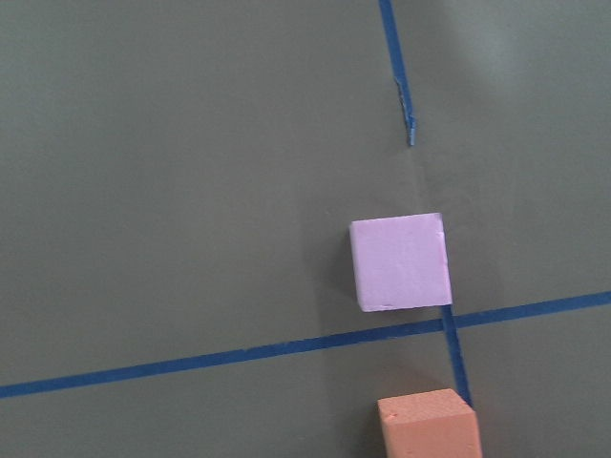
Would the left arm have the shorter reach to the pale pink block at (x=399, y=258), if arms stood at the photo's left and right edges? No.
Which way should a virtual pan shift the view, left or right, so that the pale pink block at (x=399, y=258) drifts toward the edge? Left.
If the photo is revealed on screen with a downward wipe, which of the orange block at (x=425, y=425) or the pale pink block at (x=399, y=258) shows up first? The pale pink block.
